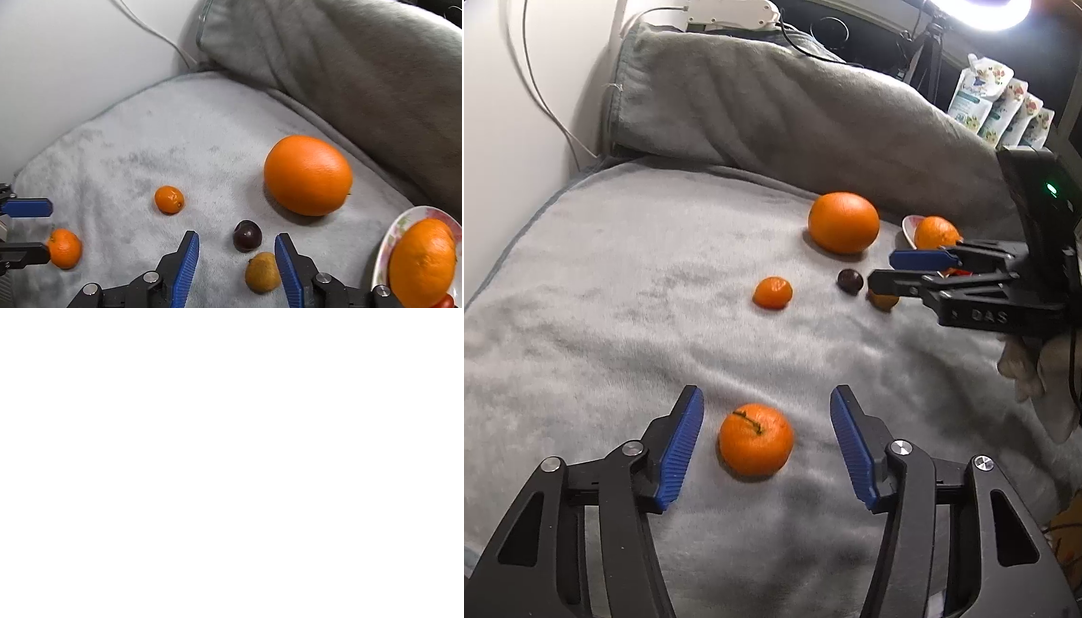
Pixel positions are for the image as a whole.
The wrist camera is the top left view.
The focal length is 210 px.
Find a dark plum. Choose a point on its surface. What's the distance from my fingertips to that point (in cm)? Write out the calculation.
Where the fingertips would meet: at (236, 242), depth: about 12.9 cm
Dark plum: at (248, 235), depth: about 15.2 cm
Ahead = object depth - fingertip depth = 15.2 - 12.9 = 2.3 cm
Right of the fingertips: about 0.9 cm
Down from the fingertips: about 0.1 cm
Total distance = sqrt(ahead^2 + right^2 + down^2) = sqrt(2.3^2 + 0.9^2 + 0.1^2) = 2.5 cm
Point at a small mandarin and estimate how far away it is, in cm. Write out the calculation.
Position in the image: (168, 199)
Edge pixels: (169, 185), (169, 214)
Apparent span = 214 - 185 = 29 px
True span: about 2.6 cm
Distance from the camera = focal length * true span / apparent span = 210 * 2.6 / 29 = 18.8 cm
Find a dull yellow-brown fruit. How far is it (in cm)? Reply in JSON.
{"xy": [262, 272], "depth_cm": 13.0}
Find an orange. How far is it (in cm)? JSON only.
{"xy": [63, 248], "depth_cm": 12.9}
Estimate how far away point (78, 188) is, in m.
0.194
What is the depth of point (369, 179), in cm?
20.3
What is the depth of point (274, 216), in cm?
17.9
